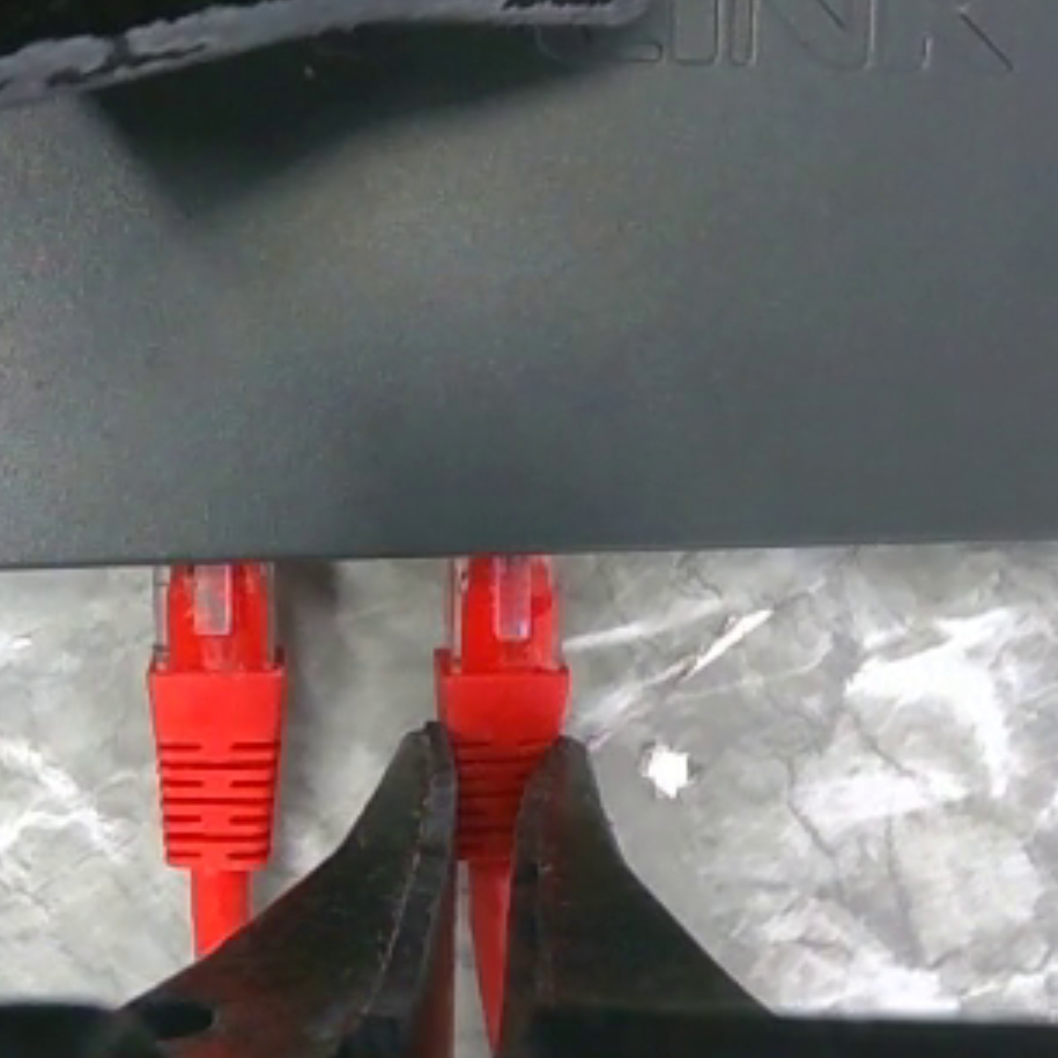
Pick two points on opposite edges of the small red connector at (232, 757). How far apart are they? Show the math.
Real span ≈ 1.2 cm
Endpoints: (161, 757), (279, 757)
Apparent span = 279 − 161 = 118 px
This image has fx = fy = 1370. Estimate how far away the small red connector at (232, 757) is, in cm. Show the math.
Distance = focal length × real span / apparent span = 1370 × 1.2 / 118 = 13.9 cm
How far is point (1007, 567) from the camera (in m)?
0.164
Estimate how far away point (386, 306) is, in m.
0.119
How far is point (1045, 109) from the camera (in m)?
0.125
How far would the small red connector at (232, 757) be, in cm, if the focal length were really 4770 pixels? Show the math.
Distance = focal length × real span / apparent span = 4770 × 1.2 / 118 = 48.5 cm
